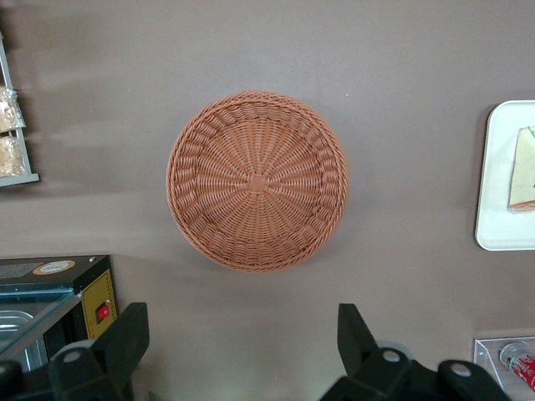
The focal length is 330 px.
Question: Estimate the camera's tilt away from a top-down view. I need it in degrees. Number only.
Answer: 11

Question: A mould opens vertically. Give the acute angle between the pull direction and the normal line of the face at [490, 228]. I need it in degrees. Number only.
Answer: 1

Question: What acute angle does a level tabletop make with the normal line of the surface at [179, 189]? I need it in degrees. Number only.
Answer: 33

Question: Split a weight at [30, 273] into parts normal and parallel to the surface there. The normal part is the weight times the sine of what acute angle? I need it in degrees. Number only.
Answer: 0

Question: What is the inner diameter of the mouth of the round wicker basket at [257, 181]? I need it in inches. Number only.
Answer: 10.8

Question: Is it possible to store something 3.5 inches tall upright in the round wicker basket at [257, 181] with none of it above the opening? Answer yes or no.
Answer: no

